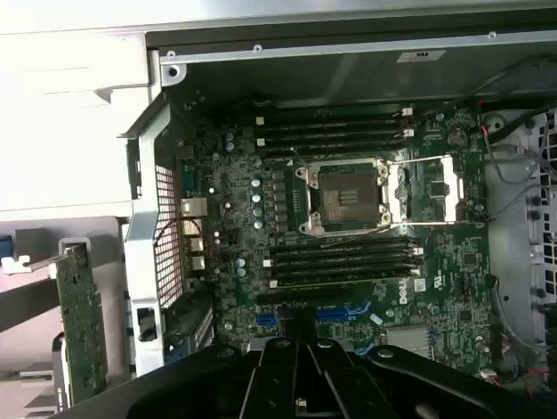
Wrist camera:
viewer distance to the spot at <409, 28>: 20.7 cm
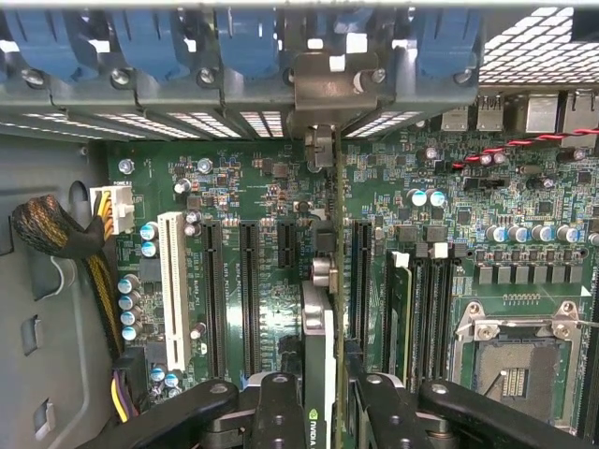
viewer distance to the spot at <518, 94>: 17.3 cm
